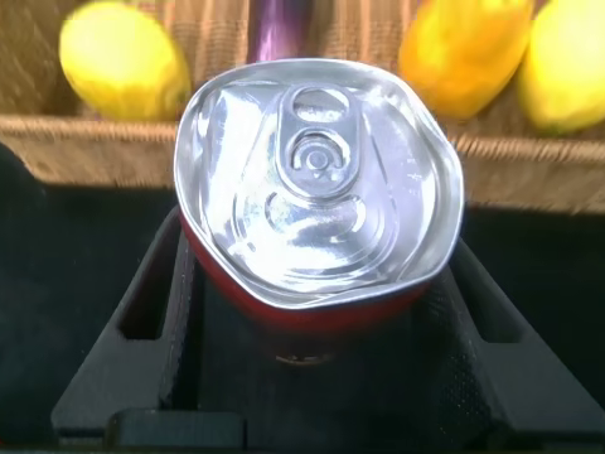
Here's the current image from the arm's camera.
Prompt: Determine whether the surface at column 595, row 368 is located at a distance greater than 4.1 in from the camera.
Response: Yes

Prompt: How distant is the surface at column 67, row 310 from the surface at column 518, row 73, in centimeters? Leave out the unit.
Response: 29.9

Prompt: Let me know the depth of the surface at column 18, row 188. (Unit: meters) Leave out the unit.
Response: 0.260

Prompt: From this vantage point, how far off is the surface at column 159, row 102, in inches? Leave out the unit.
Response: 9.3

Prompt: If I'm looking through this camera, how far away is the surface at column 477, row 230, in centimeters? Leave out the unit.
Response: 25.6

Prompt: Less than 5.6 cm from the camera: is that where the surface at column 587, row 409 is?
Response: No

